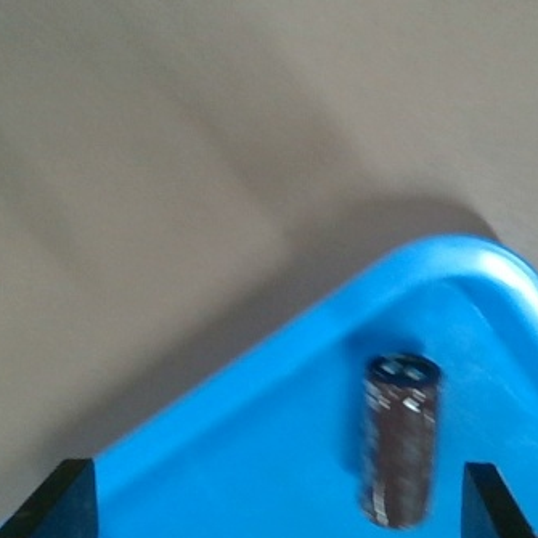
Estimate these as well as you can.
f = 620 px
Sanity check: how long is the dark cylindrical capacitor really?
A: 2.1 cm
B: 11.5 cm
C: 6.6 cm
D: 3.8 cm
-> C
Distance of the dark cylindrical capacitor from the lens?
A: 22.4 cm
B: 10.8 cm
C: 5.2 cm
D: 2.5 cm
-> A
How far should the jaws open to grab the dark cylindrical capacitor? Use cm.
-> 2.6 cm
